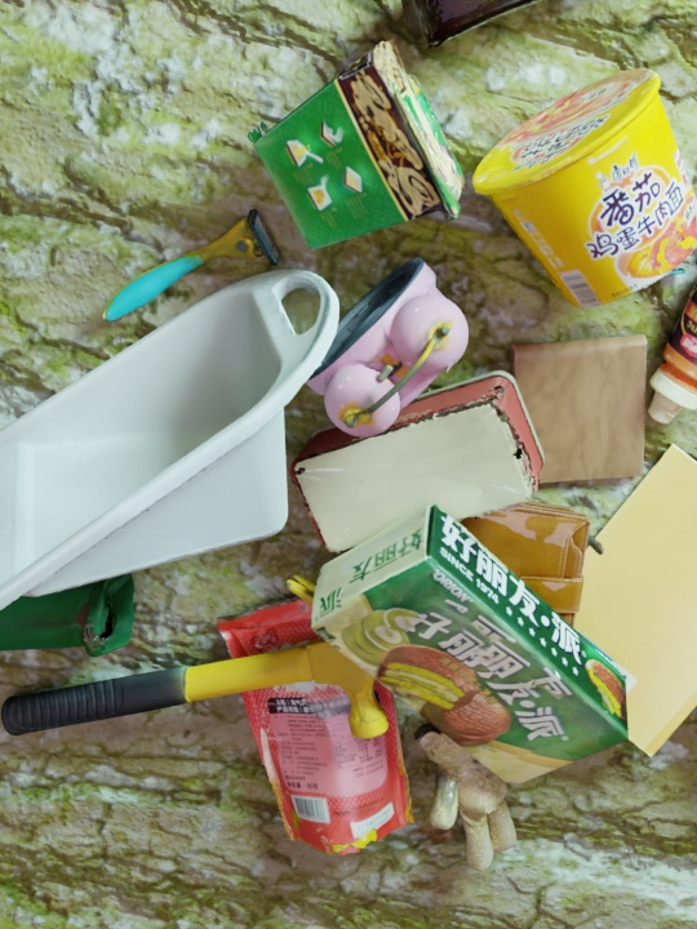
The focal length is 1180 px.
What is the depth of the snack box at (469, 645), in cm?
87.2
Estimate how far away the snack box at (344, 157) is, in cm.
79.3
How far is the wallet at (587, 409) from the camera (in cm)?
90.0
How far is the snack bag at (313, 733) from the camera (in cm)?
94.1
